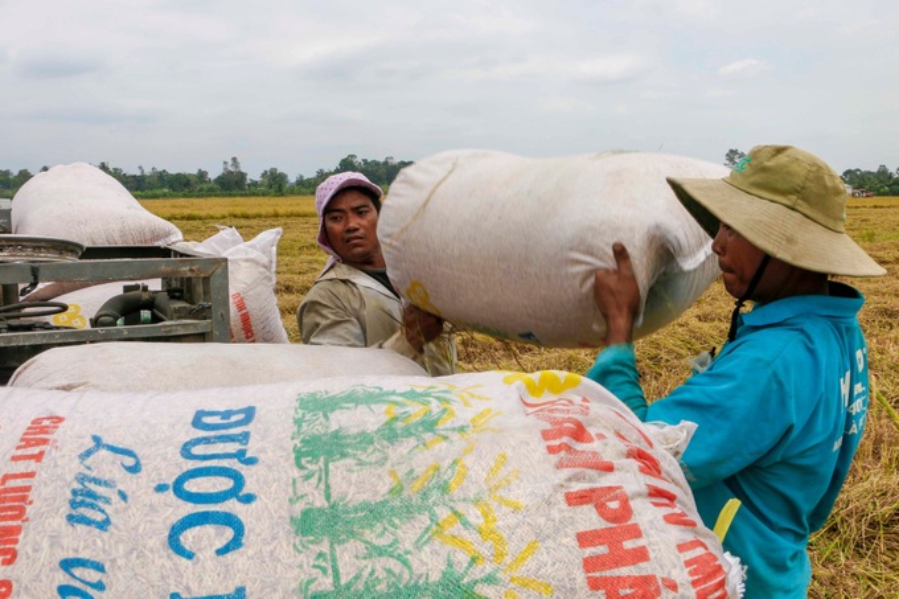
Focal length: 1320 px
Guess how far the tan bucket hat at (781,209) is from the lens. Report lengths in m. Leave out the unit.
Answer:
2.07
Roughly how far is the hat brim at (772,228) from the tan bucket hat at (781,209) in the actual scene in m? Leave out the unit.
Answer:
0.04
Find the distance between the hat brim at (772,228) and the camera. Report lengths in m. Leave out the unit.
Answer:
2.06
